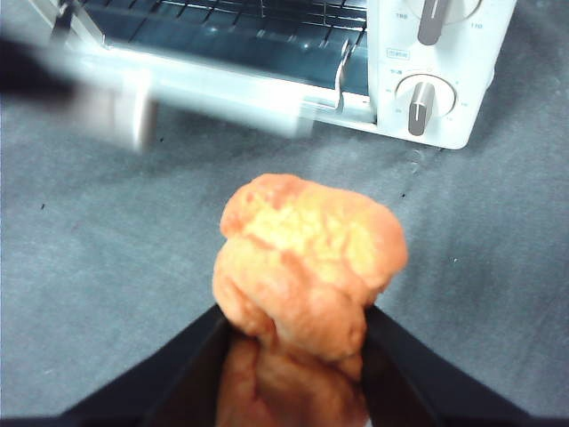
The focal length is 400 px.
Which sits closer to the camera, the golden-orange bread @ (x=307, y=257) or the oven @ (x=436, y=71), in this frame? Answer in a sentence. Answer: The golden-orange bread is closest.
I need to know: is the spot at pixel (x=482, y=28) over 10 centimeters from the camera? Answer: yes
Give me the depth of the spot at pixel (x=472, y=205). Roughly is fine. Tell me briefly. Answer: 30 centimeters from the camera.
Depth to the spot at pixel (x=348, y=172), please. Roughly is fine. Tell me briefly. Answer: About 33 centimeters from the camera.
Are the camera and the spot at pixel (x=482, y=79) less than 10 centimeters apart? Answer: no
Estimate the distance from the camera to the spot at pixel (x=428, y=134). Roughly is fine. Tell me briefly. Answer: Approximately 28 centimeters.
